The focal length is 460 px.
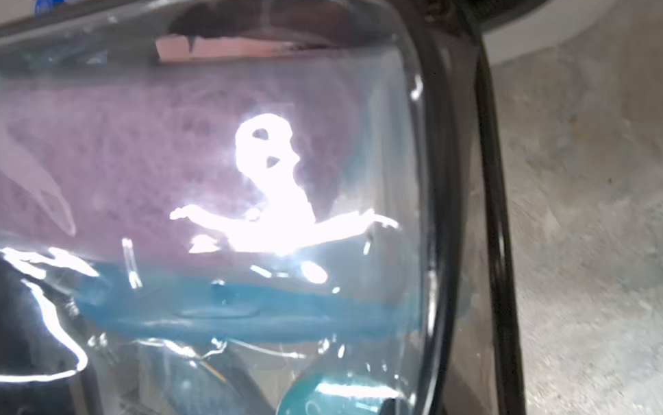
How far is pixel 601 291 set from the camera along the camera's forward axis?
0.23 metres

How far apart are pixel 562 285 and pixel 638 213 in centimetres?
5.5

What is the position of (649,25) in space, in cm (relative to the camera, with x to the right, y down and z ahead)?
(15.4, -8.2, 19.6)

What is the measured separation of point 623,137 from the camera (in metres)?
0.21

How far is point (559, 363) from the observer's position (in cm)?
24.8

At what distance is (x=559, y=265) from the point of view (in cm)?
24.3

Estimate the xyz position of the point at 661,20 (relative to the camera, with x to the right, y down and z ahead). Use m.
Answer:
(0.157, -0.082, 0.191)

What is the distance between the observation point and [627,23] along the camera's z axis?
20.3cm

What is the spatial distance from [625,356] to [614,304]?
2.4 centimetres

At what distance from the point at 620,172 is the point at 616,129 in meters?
0.02

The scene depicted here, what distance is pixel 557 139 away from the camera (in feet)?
0.78

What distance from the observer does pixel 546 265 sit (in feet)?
0.82

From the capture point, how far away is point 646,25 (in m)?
0.20

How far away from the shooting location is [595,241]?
22.6 cm

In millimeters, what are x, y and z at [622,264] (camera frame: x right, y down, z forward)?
(148, 28, 218)
